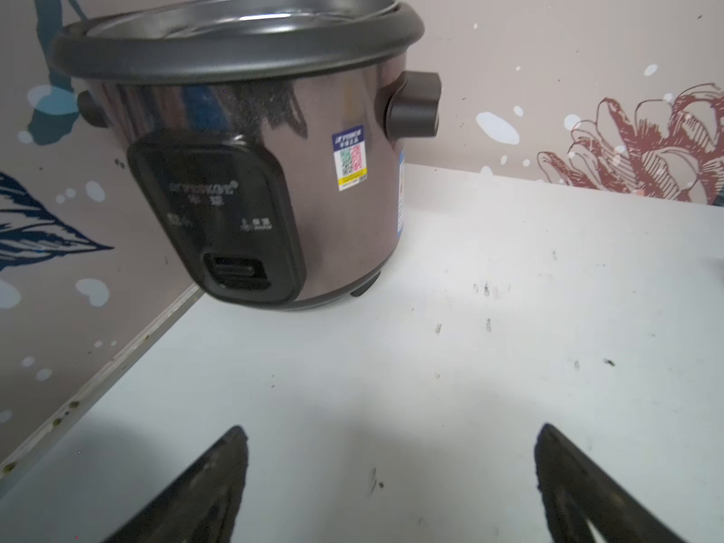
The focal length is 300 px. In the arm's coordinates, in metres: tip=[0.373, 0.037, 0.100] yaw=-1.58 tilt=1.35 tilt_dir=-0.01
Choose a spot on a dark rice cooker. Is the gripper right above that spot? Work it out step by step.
Dark rice cooker: pixel (248, 165)
Going straight down, the gripper lands at: (387, 517)
Error right in the picture: about -0.063 m
Error up in the picture: about 0.088 m
Picture right, in the arm's axes = (cos(yaw), sin(yaw)) = (cos(-1.58), sin(-1.58)) = (-0.009, -1.000)
Picture up, in the arm's axes = (-sin(yaw), cos(yaw)) = (1.000, -0.009)
Move = error right * picture right + error up * picture up = -0.063 * (-0.009, -1.000) + 0.088 * (1.000, -0.009) = (0.089, 0.062) m
Goal = tip + move = (0.373, 0.037) + (0.089, 0.062) = (0.462, 0.099) m
Distance to move = sqrt(0.089^2 + 0.062^2) = 0.108 m
Lined up (within 0.02 m)? 0.108 >= 0.02, so no
